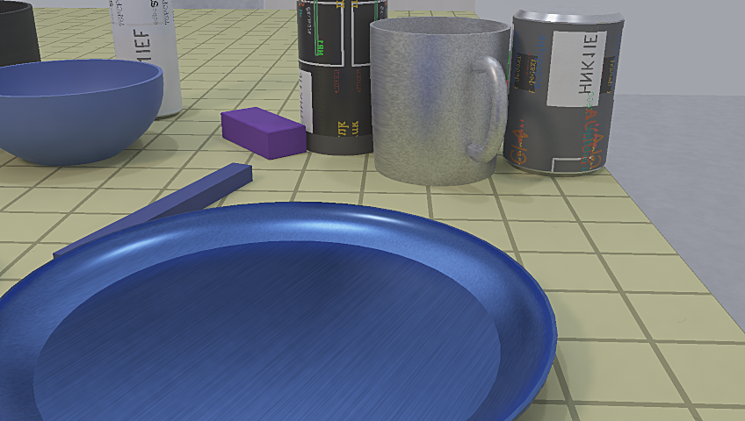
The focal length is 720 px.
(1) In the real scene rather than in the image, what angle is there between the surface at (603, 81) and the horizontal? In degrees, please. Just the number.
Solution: 90
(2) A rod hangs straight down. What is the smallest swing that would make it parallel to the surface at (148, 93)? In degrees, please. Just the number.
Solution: 4
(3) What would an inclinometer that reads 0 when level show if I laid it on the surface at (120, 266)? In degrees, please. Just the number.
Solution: 24
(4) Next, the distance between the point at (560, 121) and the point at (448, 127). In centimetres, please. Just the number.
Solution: 7.9
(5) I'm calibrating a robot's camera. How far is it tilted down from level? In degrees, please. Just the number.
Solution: 22
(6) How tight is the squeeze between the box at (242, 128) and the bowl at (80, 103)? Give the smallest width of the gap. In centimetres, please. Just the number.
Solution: 4.7
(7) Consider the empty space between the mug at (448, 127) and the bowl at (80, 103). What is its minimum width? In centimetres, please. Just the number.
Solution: 15.7
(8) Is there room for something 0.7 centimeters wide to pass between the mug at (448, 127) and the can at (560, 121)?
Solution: no
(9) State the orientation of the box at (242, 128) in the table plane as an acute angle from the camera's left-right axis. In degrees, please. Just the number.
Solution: 52
